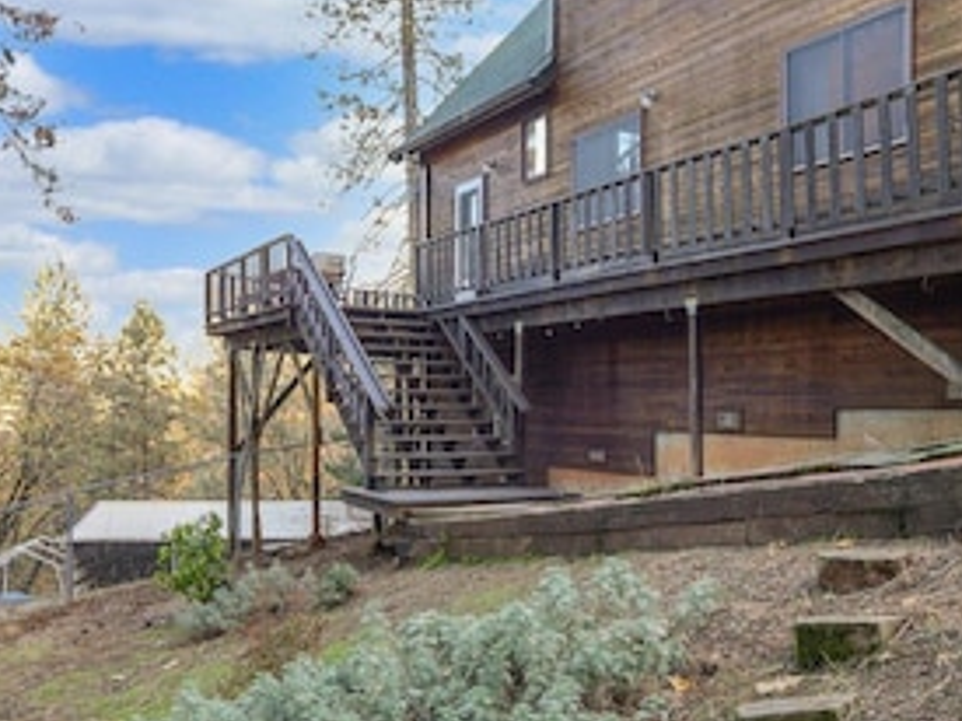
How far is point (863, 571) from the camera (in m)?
3.914
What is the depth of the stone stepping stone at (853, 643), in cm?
319.7
